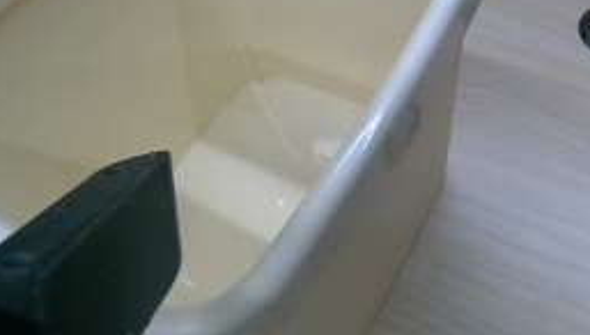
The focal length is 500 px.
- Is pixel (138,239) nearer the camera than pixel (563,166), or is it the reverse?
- pixel (138,239)
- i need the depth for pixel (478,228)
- roughly 249 mm
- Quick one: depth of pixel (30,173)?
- roughly 225 mm
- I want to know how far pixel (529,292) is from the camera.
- roughly 229 mm
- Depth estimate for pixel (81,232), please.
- roughly 68 mm
